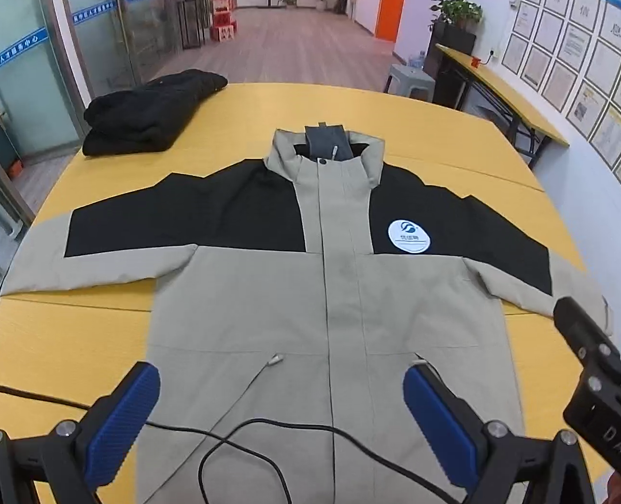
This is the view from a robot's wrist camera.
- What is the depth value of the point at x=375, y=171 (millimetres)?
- 586mm
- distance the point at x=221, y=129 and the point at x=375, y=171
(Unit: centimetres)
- 37.3cm
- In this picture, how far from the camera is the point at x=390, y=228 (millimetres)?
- 529mm
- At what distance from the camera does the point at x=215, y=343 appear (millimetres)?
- 387mm
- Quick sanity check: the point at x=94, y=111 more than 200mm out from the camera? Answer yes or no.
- yes
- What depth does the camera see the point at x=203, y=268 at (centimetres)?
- 43.2cm
